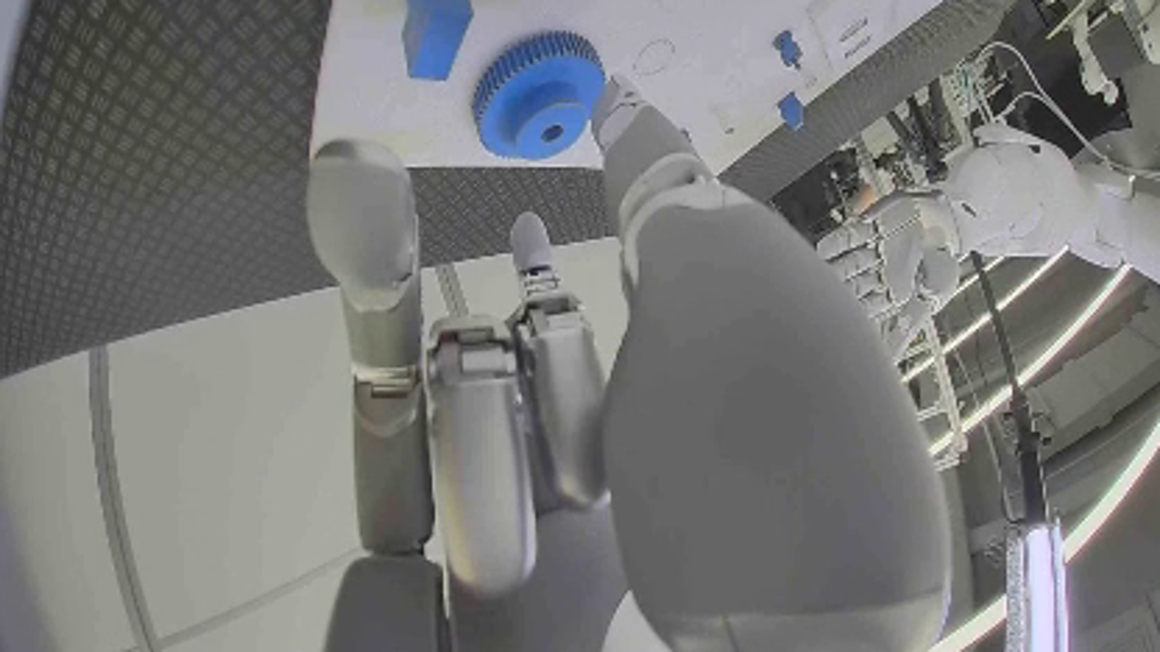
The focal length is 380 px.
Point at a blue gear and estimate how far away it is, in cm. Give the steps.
Position in the image: (539, 96)
Opposite edges: (487, 147), (590, 45)
Size in pixels = √((590 − 487)² + (147 − 45)²) = 145 px
Physical size ≈ 5.6 cm
Depth = focal length × physical size ÷ size in pixels = 380 × 5.6 ÷ 145 = 14.7 cm
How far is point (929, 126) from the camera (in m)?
0.683
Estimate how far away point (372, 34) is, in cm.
9.5
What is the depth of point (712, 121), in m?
0.294
